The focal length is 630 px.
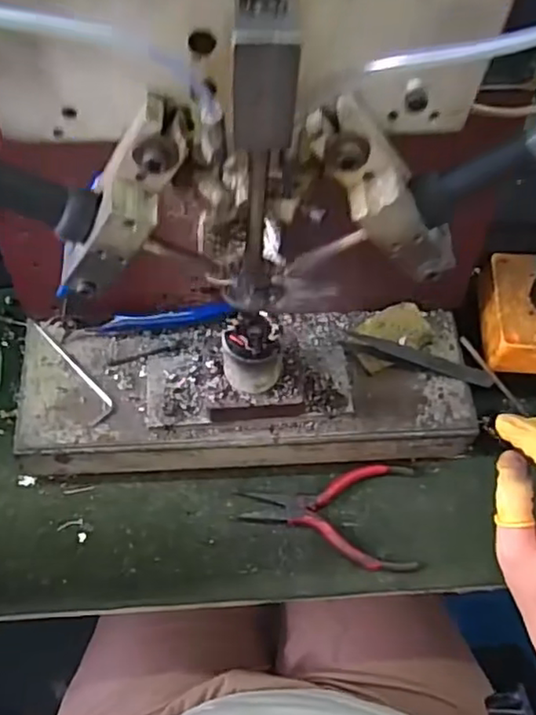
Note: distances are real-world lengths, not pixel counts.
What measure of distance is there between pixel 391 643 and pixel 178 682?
0.190m

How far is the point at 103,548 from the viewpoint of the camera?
0.406 m

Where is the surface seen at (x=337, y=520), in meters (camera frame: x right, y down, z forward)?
(0.045, 0.113, 0.421)

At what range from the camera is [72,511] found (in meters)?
0.417

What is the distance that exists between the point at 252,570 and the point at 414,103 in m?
0.290

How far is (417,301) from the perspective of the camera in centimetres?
43.9

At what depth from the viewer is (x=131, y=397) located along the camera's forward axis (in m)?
0.407

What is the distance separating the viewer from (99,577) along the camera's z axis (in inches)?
15.65

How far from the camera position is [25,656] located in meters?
1.070

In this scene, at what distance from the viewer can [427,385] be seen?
1.379 ft

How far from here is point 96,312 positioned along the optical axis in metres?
0.419

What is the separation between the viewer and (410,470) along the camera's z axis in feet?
1.422

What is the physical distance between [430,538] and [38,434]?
267 millimetres

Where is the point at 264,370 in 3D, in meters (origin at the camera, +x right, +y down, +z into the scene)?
(-0.003, 0.010, 0.359)

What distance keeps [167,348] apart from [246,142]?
230 millimetres

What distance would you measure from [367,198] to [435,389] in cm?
19.3

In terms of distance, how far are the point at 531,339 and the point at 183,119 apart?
28.3 centimetres

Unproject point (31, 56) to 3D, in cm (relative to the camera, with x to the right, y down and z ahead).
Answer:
(-8.2, -10.2, 22.2)
